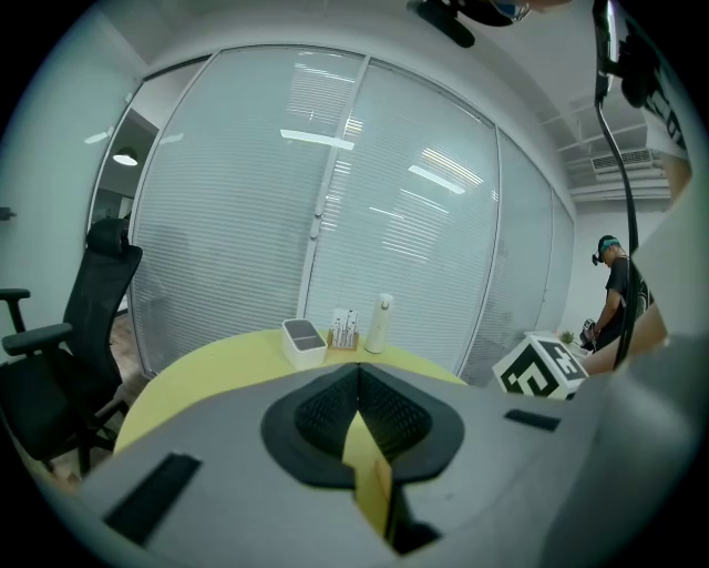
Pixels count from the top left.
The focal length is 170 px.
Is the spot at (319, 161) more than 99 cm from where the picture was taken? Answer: no
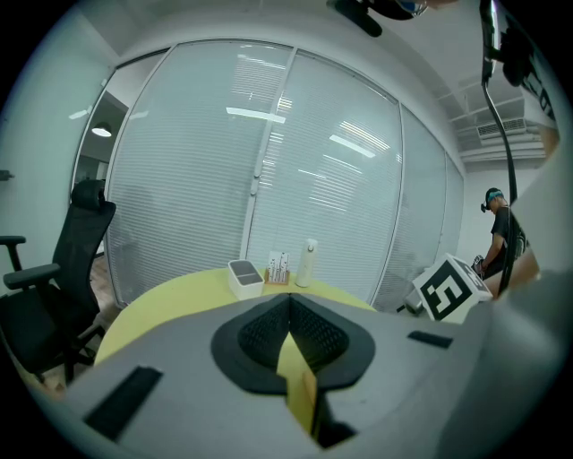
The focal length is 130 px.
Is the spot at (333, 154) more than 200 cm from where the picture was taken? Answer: no
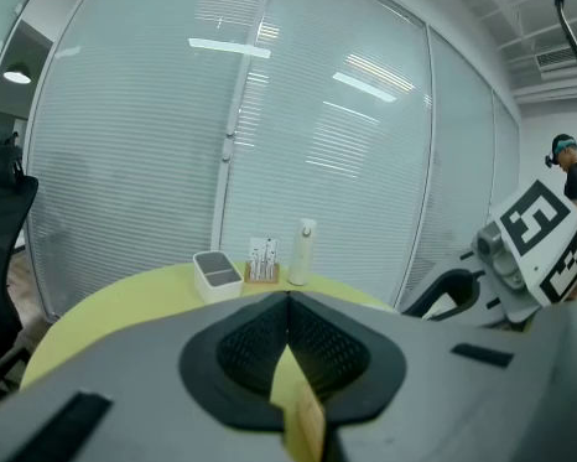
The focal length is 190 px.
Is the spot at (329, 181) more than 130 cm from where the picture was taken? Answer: no
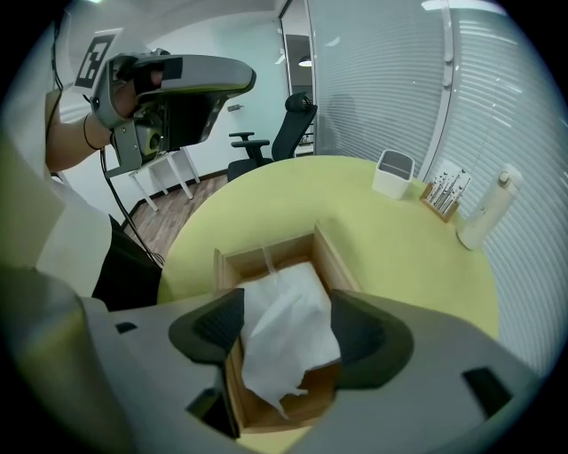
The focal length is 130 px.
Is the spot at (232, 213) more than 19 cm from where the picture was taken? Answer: yes
